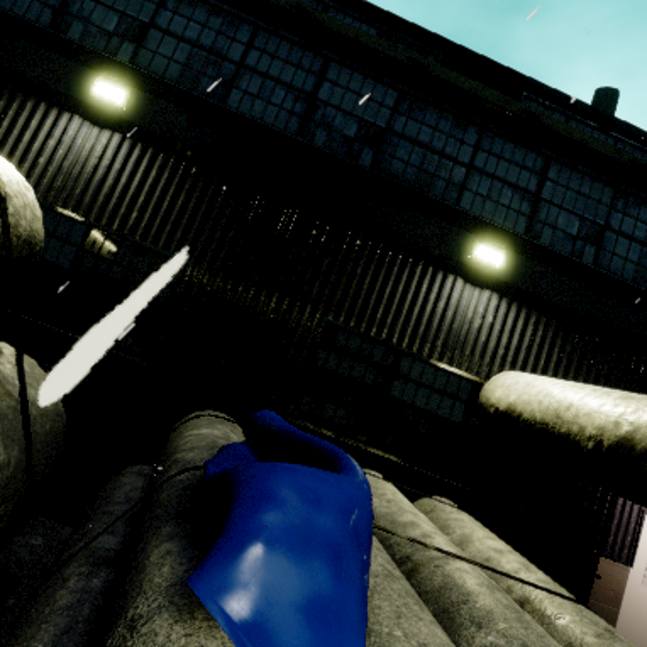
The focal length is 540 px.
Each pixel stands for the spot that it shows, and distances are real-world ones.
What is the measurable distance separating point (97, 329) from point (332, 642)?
2.28 m

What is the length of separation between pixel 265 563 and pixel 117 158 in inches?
246

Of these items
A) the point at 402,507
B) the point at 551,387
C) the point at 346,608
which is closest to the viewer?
the point at 346,608

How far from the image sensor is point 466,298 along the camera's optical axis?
8.22m

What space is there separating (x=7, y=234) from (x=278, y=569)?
353cm

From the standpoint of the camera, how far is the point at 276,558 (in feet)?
8.61

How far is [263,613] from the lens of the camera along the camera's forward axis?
2392mm

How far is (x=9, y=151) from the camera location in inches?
270

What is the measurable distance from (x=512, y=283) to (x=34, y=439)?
6652 millimetres

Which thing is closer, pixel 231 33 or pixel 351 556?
pixel 351 556

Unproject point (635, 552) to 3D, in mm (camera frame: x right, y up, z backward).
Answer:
(5673, -4039, -11052)

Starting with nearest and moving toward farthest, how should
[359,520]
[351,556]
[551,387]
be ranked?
[351,556], [359,520], [551,387]

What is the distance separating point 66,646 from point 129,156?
5768mm

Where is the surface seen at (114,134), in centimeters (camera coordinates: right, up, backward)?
(-294, 266, -713)

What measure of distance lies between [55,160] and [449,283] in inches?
232

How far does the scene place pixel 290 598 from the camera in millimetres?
2516

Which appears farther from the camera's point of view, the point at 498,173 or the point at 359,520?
the point at 498,173

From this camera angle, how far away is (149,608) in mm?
2588

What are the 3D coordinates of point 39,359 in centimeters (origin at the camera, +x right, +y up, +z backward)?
(-371, -43, -705)

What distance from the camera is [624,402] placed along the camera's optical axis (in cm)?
586

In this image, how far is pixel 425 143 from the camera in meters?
8.21

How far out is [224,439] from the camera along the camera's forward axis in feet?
19.0

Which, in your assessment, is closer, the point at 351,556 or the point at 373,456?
the point at 351,556
